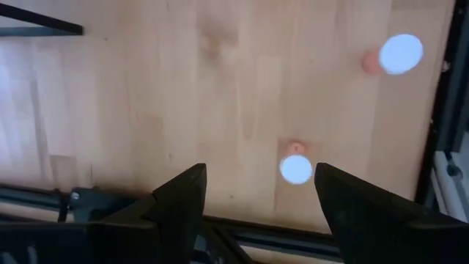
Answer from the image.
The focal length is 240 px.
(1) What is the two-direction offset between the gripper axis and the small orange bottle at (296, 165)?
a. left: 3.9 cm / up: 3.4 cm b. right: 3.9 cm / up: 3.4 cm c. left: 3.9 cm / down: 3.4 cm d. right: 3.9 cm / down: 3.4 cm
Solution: d. right: 3.9 cm / down: 3.4 cm
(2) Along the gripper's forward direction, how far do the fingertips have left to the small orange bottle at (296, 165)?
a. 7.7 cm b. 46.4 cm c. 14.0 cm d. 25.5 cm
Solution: a. 7.7 cm
